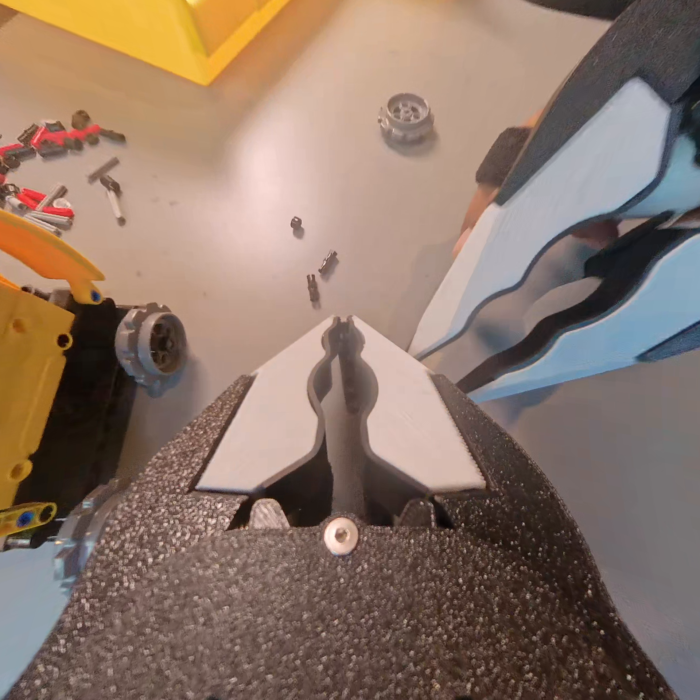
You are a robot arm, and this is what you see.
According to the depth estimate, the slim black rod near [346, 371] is 16 cm from the camera.
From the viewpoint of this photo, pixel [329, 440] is 15 cm away.
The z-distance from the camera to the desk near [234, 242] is 19 cm.
